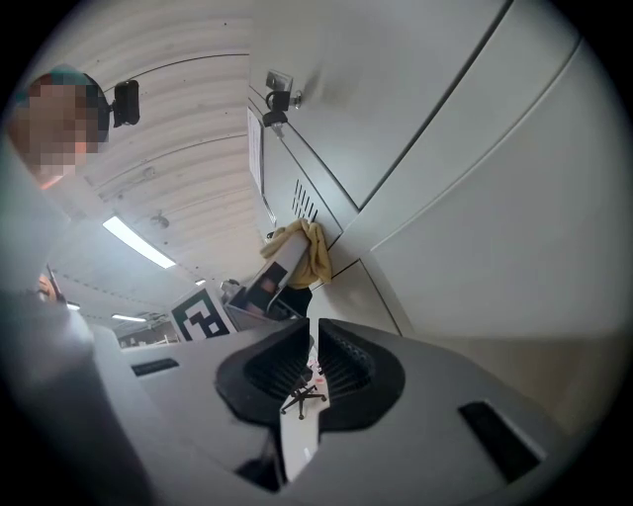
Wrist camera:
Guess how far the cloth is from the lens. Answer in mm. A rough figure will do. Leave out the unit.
188
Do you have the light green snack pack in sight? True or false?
false
